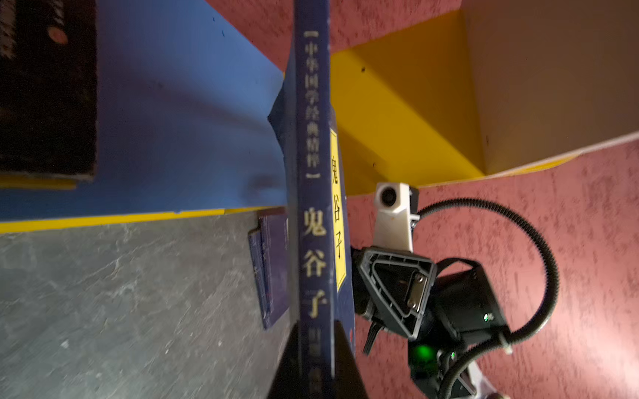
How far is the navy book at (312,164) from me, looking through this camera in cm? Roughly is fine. 6
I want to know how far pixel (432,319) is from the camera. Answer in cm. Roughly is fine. 29
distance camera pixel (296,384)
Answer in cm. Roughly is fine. 7
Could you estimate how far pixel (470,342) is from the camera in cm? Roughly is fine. 28
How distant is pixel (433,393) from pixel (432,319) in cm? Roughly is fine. 8
